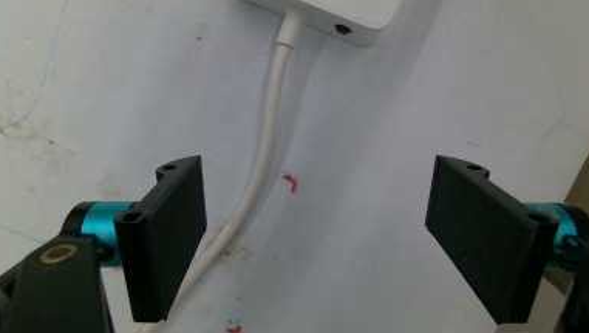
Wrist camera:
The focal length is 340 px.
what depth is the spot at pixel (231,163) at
189 mm
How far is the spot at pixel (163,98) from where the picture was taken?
186 mm
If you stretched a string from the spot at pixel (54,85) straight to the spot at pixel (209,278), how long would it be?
141 mm
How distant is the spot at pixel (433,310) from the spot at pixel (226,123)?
162 mm
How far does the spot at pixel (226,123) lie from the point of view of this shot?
187 mm
